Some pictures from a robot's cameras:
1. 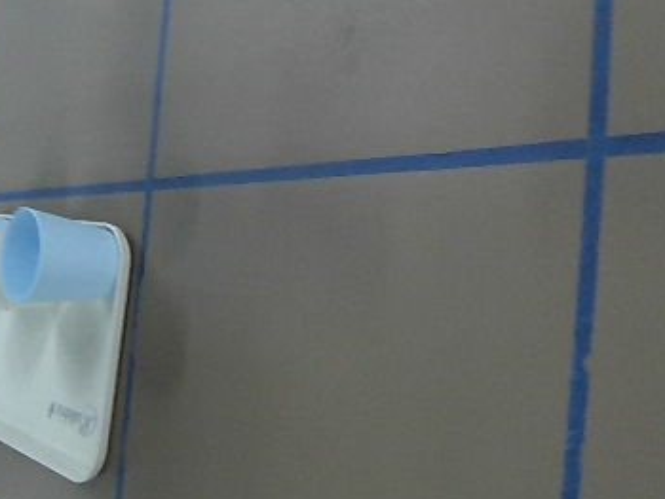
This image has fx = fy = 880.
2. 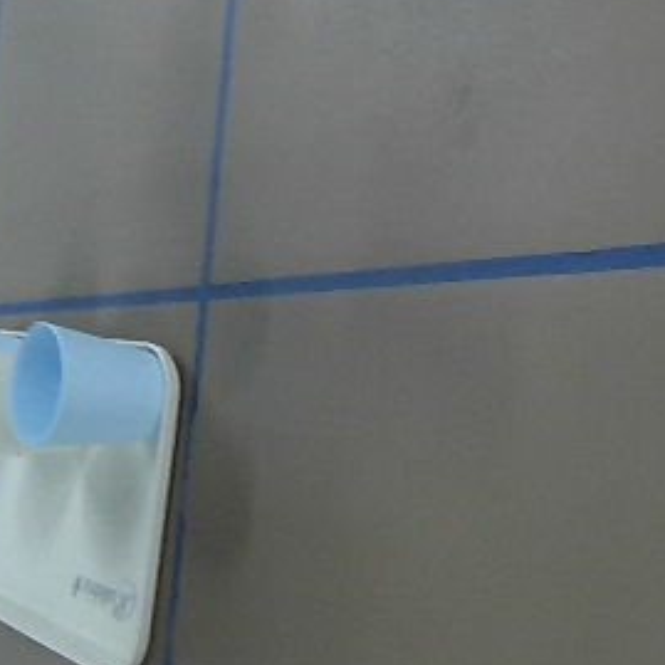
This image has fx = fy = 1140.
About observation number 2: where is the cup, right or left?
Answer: left
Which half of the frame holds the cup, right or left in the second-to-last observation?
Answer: left
